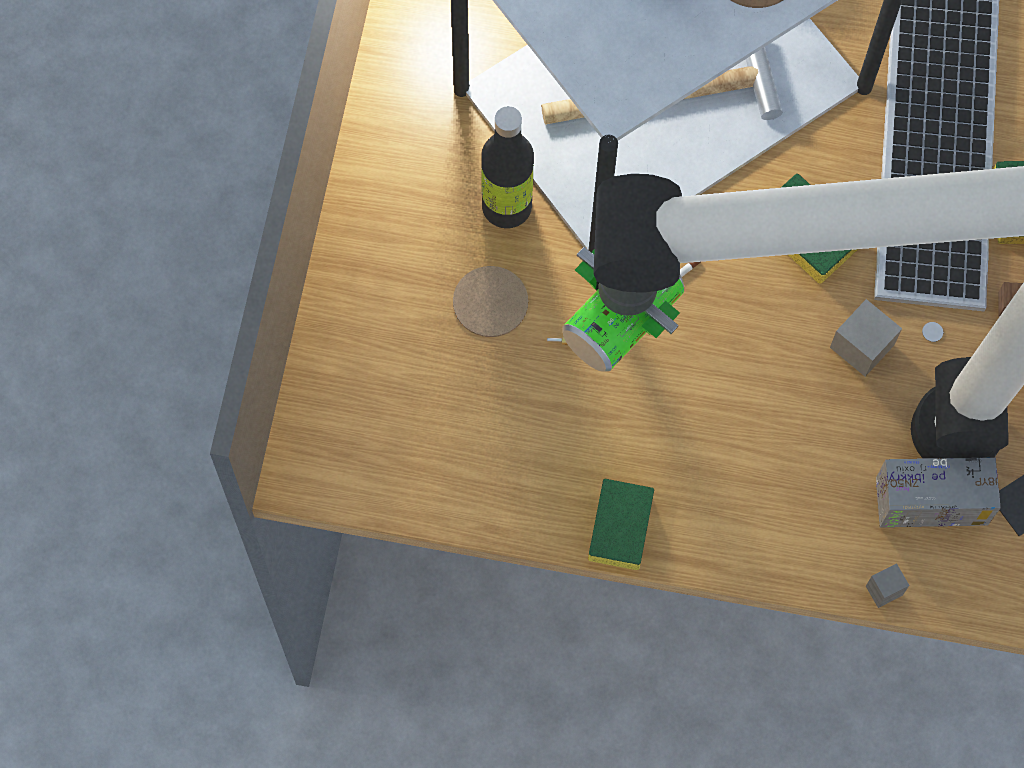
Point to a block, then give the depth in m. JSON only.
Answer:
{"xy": [887, 585], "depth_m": 2.520}

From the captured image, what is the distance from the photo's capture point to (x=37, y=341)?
360.8 centimetres

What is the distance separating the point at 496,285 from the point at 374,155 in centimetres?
22.5

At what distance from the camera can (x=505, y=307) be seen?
2673mm

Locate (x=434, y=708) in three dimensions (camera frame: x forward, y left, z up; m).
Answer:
(3.414, 0.116, -0.486)

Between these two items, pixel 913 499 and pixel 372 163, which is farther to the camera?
pixel 372 163

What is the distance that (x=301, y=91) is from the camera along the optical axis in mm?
2520

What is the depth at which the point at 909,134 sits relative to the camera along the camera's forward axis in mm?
2740

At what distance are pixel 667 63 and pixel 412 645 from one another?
4.252ft

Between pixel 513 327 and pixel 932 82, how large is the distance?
0.598 meters

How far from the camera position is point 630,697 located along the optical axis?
342.2 centimetres

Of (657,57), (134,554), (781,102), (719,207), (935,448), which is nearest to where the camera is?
(719,207)

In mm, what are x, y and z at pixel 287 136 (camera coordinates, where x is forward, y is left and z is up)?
(2501, 246, 272)

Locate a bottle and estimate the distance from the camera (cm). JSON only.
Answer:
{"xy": [507, 172], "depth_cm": 257.4}

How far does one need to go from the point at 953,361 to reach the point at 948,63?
44.2 cm

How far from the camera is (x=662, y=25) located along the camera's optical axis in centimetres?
244.3

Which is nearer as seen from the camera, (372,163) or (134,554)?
(372,163)

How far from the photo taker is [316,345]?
8.724 ft

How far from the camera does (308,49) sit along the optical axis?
253.8cm
